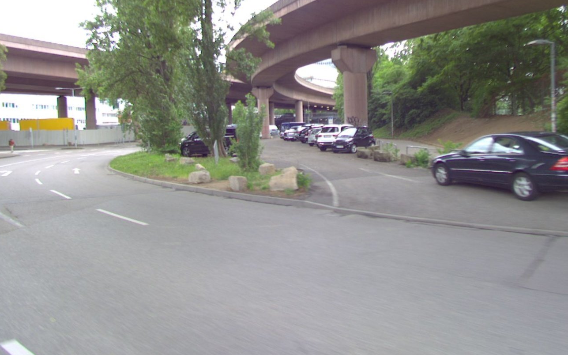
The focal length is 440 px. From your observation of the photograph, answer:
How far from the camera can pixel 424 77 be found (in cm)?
4559

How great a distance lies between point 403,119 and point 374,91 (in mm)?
10470

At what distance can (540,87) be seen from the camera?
2515 centimetres

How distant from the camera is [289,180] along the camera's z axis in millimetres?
12841

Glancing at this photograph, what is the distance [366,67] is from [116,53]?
2026cm

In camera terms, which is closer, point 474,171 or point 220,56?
point 474,171

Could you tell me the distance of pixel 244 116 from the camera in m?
18.0

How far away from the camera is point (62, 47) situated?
61362 mm

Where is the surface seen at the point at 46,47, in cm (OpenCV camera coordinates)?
(-3290, -1740, 5928)

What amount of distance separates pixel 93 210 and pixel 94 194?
401 centimetres

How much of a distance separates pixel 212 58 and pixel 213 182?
7.29 metres

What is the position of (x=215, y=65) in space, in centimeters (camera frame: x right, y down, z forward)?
(-329, -519, 2066)

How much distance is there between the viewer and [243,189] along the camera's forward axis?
13408 millimetres

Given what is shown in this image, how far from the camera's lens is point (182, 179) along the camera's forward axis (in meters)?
17.7

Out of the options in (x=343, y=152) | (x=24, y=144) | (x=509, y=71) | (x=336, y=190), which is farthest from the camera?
(x=24, y=144)

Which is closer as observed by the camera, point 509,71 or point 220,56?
point 220,56

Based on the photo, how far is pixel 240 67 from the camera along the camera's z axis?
875 inches

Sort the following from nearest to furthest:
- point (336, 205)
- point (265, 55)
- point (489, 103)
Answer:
1. point (336, 205)
2. point (489, 103)
3. point (265, 55)

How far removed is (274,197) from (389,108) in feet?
123

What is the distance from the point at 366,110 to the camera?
3779 cm

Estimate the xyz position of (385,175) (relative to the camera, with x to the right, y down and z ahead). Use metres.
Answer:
(3.41, -0.05, 14.78)

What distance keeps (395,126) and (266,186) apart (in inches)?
1355

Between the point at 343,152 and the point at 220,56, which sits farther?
the point at 343,152
